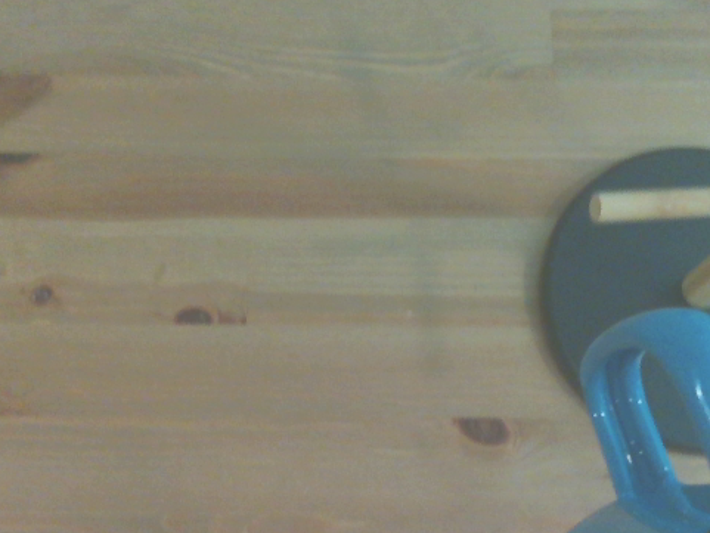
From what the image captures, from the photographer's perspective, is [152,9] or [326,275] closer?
[326,275]

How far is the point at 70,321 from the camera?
0.466 meters

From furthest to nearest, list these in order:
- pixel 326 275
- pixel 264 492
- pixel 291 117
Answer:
pixel 291 117, pixel 326 275, pixel 264 492

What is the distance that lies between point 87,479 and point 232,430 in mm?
73

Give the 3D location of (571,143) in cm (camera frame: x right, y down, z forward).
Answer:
(12.0, -6.8, 49.6)

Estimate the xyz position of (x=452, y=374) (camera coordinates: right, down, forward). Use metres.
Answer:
(0.050, 0.055, 0.454)

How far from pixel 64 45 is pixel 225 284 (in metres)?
0.174

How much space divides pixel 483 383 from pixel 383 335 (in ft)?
0.186

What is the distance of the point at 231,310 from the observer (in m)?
0.467

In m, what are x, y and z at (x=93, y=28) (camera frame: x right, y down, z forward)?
(-0.150, -0.136, 0.523)

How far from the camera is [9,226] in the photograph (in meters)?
0.484

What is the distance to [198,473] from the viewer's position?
1.441ft

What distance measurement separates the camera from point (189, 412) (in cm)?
44.9

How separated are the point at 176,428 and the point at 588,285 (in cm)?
22.0

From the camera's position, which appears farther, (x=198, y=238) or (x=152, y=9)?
(x=152, y=9)

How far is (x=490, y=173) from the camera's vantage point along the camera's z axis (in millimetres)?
491

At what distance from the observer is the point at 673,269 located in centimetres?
45.6

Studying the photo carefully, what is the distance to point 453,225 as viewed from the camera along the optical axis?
481 millimetres

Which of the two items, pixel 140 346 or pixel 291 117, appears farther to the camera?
pixel 291 117

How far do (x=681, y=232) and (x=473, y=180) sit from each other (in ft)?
0.365

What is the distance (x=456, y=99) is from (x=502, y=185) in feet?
0.189

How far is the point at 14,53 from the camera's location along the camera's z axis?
0.518m

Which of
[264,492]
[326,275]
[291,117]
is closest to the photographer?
[264,492]
